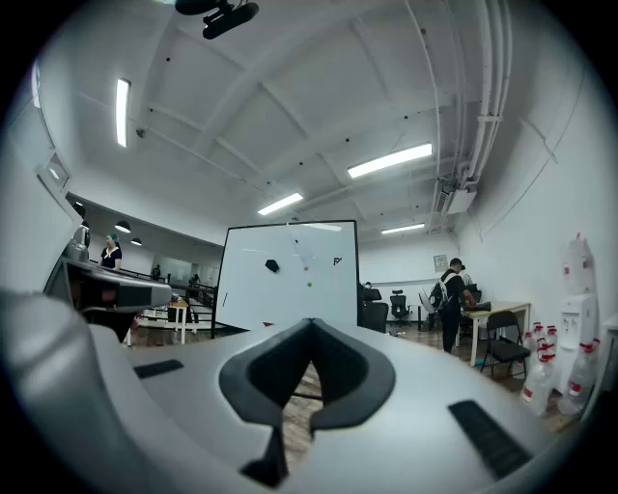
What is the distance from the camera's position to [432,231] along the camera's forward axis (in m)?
4.555

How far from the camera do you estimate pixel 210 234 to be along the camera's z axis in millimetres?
3808

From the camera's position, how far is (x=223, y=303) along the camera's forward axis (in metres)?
1.149

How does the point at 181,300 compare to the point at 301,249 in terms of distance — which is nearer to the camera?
the point at 301,249

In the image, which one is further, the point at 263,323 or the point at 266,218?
the point at 266,218

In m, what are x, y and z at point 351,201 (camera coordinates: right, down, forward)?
(1.096, -1.269, 3.975)

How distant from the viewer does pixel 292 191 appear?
3.962m

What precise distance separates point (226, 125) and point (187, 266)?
179.01 inches

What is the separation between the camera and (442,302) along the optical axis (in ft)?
5.585

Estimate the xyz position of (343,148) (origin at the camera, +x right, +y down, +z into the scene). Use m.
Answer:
(0.622, -1.975, 2.594)

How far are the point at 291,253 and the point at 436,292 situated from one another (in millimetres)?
2392

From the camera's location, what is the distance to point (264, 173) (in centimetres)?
337.1

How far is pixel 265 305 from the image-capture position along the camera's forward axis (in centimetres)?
107.5

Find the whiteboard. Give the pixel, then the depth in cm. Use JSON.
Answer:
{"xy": [291, 276], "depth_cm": 111.1}

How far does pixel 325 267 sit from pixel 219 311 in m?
1.040

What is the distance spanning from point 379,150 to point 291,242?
2.772m

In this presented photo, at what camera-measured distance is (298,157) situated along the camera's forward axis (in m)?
2.919
